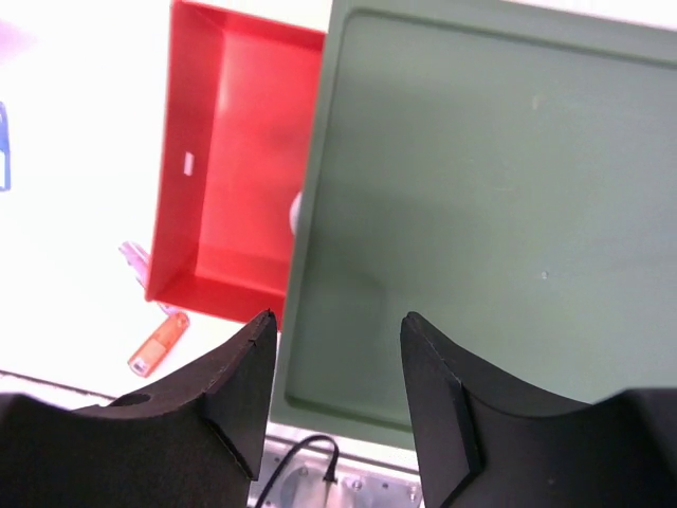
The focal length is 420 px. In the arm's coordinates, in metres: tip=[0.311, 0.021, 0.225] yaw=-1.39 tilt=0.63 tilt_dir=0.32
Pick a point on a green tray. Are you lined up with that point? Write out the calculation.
Green tray: at (490, 195)
Where the gripper would land if it went straight down: (345, 295)
Gap right in the picture: about 0.056 m
Gap up in the picture: about 0.042 m
Picture right, in the arm's axes = (cos(yaw), sin(yaw)) = (cos(-1.39), sin(-1.39)) = (0.180, -0.984)
Picture up, in the arm's axes = (-sin(yaw), cos(yaw)) = (0.984, 0.180)
Move = gap right * picture right + gap up * picture up = 0.056 * (0.180, -0.984) + 0.042 * (0.984, 0.180) = (0.051, -0.048) m
Goal = tip + move = (0.311, 0.021) + (0.051, -0.048) = (0.362, -0.027) m
Length of the move = sqrt(0.051^2 + (-0.048)^2) = 0.070 m
Lined up (within 0.02 m)? 0.070 >= 0.02, so no
